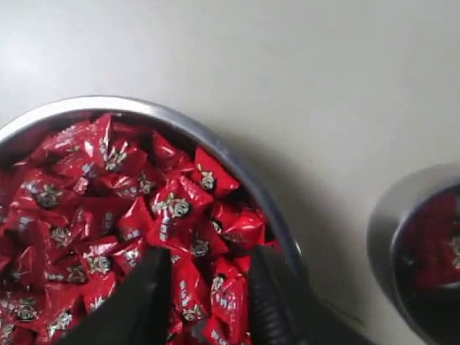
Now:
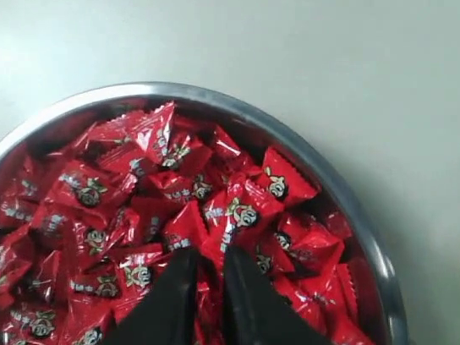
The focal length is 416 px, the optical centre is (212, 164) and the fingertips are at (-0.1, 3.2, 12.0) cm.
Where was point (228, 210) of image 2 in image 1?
[165, 204]
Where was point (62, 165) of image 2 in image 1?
[24, 174]
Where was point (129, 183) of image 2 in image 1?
[82, 185]
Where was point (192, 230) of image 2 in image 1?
[141, 222]
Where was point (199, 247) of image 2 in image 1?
[146, 237]
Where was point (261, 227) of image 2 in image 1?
[196, 217]
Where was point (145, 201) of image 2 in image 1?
[98, 200]
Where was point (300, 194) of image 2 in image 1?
[226, 186]
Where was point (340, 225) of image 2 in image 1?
[260, 210]
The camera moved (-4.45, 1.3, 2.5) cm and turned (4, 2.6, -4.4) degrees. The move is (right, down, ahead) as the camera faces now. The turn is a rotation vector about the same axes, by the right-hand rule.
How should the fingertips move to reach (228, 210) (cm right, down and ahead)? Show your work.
In image 1: (165, 204)
Lens distortion: small
With the camera's turn undone = (165, 204) rotated by (-4, -2.6, 4.4) degrees = (141, 229)
Shift in x = 141 - 228 = -87 px
Pixels from centre = 141 - 212 = -71 px
Depth = (focal length * move right - pixels from centre * move ahead) / shift = (416 * (-4.45) - (-71) * 2.5) / (-87) = (-1851.2 - (-177.5)) / (-87) = -1673.7 / (-87) = 19.2 cm
Right of the camera = (x - centre x) * depth / focal length = (228 - 212) * 19.2 / 416 = 0.7 cm
Down from the camera = (y - centre y) * depth / focal length = (210 - 164) * 19.2 / 416 = 2.1 cm
From the fingertips = (right, down, depth) - fingertips = (0.7, 2.1, 19.2) - (-0.1, 3.2, 12.0) = (0.8, -1.1, 7.2) cm
Between the fingers? no
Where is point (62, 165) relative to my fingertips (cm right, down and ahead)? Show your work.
In image 1: (24, 174)
Lens distortion: small
With the camera's turn undone = (24, 174) rotated by (-4, -2.6, 4.4) degrees = (-1, 188)
Shift in x = -1 - 62 = -63 px
Pixels from centre = -1 - 212 = -213 px
Depth = (focal length * move right - pixels from centre * move ahead) / shift = (416 * (-4.45) - (-213) * 2.5) / (-63) = (-1851.2 - (-532.5)) / (-63) = -1318.7 / (-63) = 20.9 cm
Right of the camera = (x - centre x) * depth / focal length = (62 - 212) * 20.9 / 416 = -7.5 cm
Down from the camera = (y - centre y) * depth / focal length = (165 - 164) * 20.9 / 416 = 0.1 cm
From the fingertips = (right, down, depth) - fingertips = (-7.5, 0.1, 20.9) - (-0.1, 3.2, 12.0) = (-7.4, -3.1, 8.9) cm
Between the fingers? no
